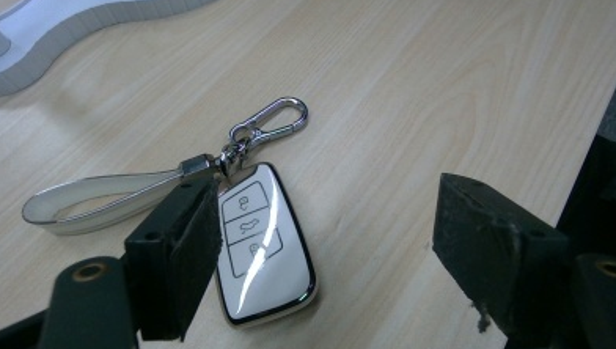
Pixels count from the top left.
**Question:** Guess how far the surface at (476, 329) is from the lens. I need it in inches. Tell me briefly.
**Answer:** Close to 5.4 in.

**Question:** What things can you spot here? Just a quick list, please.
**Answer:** Car key fob, strap, metal clip, wood-look tabletop, dark gripper jaws, pale wavy-edged object

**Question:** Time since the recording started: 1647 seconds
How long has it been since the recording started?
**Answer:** It has been 1647 seconds since the recording started.

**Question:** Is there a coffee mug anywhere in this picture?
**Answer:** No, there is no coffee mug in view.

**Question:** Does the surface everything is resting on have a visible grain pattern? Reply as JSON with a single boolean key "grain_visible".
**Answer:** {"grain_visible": true}

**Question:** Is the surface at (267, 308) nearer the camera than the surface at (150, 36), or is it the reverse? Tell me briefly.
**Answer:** That's the surface at (267, 308).

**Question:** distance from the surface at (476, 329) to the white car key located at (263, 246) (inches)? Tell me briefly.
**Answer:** Straight line: 3.6 in.

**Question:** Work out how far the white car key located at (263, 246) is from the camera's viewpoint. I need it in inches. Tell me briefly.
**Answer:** It's 5.5 in away.

